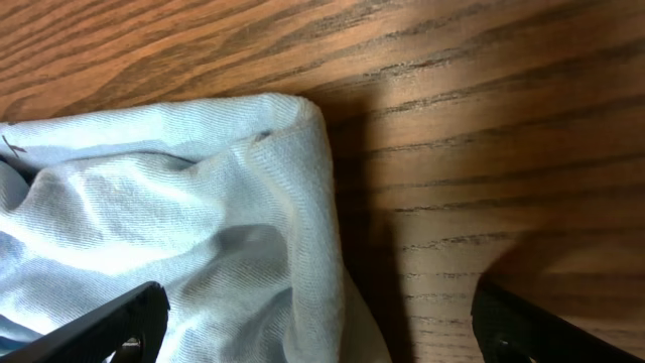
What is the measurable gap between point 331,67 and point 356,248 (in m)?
0.06

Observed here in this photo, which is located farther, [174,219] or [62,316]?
[62,316]

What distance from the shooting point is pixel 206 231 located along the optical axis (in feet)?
0.36

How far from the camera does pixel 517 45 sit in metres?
0.07

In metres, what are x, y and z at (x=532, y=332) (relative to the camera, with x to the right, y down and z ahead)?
(0.046, 0.033, 0.069)

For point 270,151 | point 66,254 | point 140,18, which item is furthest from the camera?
point 66,254

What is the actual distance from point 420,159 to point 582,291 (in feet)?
0.18

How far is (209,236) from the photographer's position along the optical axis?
4.34 inches

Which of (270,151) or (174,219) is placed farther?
(174,219)

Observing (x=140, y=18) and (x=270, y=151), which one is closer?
(x=270, y=151)

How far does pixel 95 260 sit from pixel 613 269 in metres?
0.17

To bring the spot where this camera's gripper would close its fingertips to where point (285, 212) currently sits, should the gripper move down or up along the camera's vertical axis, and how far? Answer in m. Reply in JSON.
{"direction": "up", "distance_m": 0.025}

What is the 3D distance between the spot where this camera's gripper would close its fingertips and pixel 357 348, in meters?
0.03

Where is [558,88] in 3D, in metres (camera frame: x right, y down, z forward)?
(0.053, -0.020, 0.072)

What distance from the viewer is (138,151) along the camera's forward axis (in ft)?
0.38

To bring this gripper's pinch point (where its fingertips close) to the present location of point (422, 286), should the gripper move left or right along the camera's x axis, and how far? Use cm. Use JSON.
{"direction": "right", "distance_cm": 3.3}

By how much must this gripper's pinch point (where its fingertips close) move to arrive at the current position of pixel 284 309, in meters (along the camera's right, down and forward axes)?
(-0.011, 0.008, 0.014)

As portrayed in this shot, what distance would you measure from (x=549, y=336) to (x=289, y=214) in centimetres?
6.5

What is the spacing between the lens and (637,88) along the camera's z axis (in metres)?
0.07

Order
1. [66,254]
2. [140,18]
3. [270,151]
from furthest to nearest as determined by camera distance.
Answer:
[66,254], [140,18], [270,151]

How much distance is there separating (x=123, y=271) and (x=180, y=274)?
30 millimetres

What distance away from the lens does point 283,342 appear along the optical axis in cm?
10.7

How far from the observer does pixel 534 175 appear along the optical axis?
80mm

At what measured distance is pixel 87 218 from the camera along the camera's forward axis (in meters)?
0.12

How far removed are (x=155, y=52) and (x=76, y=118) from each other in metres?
0.05

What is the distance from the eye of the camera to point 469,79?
0.255 feet

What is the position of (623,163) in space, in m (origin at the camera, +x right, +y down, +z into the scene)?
(0.068, -0.004, 0.072)
